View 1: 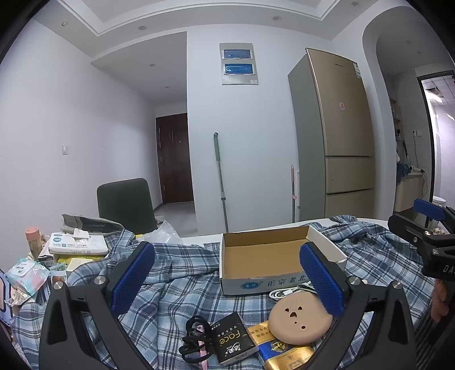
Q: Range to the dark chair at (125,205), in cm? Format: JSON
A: {"result_cm": 92.1}
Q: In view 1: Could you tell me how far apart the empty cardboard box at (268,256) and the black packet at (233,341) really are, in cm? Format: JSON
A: {"result_cm": 24.8}
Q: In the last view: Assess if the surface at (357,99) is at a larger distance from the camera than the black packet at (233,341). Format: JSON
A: {"result": true}
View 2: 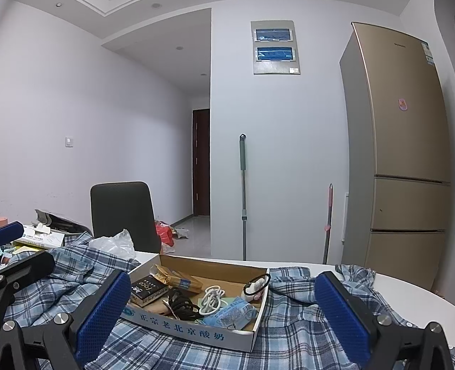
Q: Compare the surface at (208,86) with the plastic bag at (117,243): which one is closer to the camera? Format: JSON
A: {"result": "plastic bag at (117,243)"}
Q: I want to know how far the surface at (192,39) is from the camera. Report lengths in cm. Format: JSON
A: {"result_cm": 206.9}
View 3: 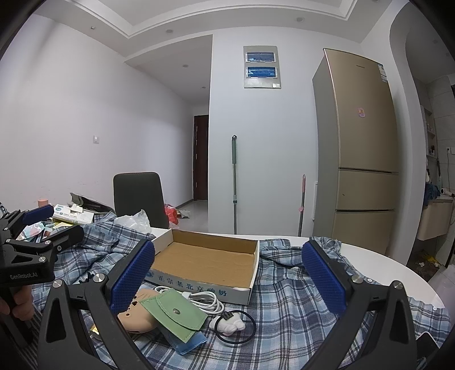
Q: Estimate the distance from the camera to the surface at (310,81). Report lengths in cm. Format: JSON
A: {"result_cm": 121.5}
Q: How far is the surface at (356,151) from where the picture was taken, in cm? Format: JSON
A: {"result_cm": 80.2}
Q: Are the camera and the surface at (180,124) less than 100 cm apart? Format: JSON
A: {"result": false}
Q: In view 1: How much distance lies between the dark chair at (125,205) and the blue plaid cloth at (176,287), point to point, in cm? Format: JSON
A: {"result_cm": 83.0}
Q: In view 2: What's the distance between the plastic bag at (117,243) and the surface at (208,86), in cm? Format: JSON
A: {"result_cm": 377.1}
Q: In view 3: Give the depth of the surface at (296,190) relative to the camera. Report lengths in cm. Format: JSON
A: {"result_cm": 138.4}
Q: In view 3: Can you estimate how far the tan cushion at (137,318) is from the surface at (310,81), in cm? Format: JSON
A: {"result_cm": 178.0}
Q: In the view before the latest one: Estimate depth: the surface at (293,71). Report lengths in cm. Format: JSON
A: {"result_cm": 134.3}
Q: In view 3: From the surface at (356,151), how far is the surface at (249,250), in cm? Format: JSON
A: {"result_cm": 89.5}
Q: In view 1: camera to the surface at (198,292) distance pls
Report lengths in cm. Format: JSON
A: {"result_cm": 26.9}
